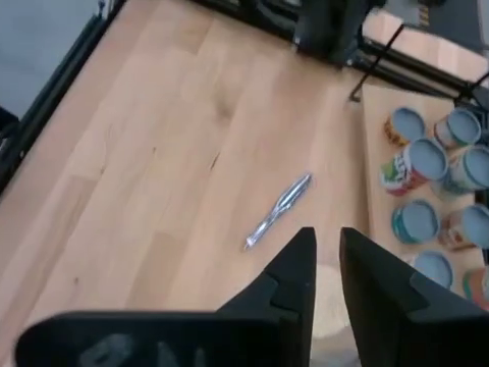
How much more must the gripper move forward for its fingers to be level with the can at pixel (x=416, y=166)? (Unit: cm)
33.6 cm
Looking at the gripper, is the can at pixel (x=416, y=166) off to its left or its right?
right
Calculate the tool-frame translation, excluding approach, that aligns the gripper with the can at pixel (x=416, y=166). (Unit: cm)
right 15.7 cm, down 8.3 cm
